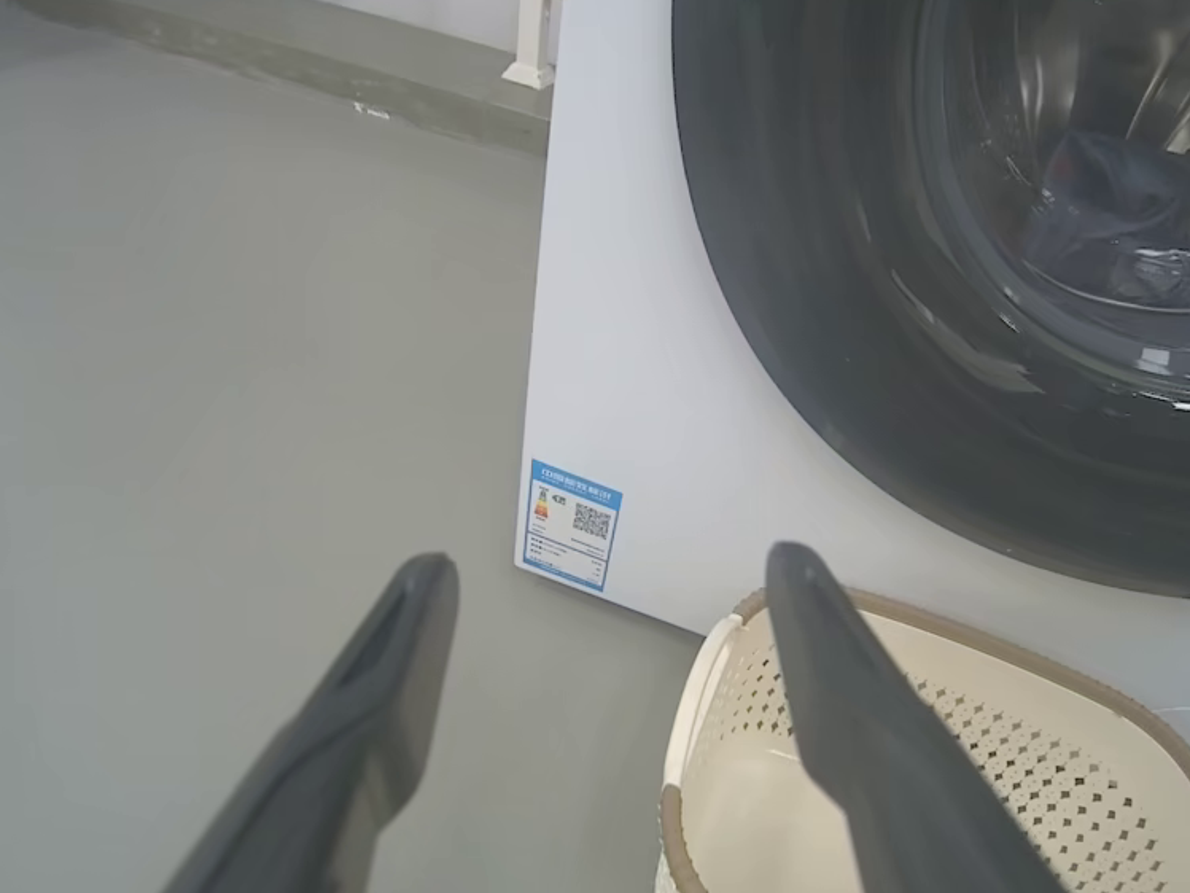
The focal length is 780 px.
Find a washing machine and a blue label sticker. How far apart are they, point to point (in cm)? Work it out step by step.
Washing machine: pixel (907, 78), depth ≈ 32.7 cm
Blue label sticker: pixel (575, 508), depth ≈ 53.5 cm
Offset across the image ≈ 25.7 cm
Depth offset = 53.5 - 32.7 = 20.8 cm
Distance = sqrt(offset across the image^2 + depth offset^2) = sqrt(25.7^2 + 20.8^2) = 33.1 cm
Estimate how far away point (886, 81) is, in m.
0.325
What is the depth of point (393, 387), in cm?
73.8
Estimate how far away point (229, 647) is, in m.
0.509
